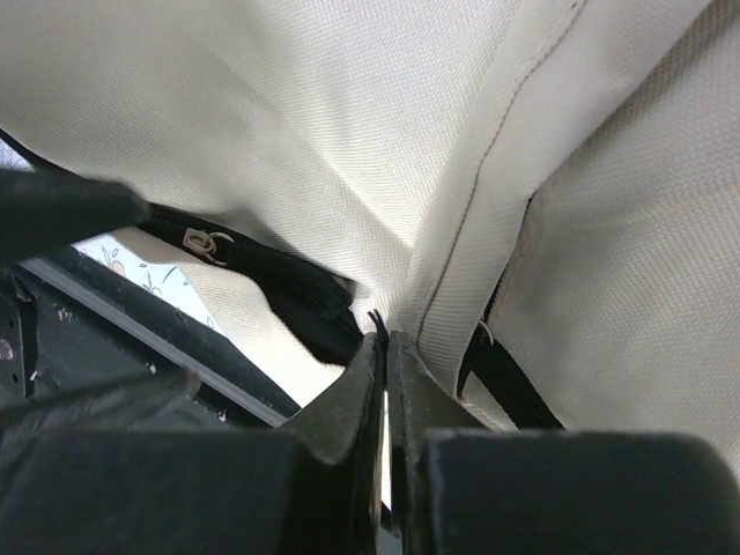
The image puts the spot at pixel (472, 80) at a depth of 12.4 centimeters.
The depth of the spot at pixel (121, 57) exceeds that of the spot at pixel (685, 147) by 6.4 centimeters.
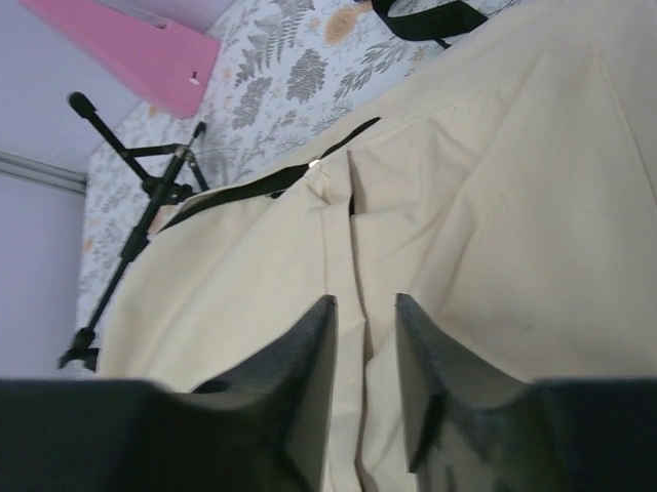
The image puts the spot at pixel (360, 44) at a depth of 41.2 centimeters.
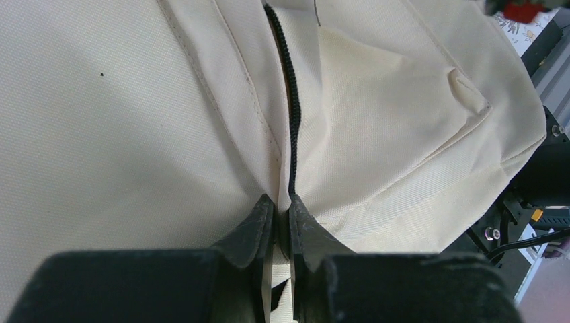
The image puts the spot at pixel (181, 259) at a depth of 3.4 centimeters.
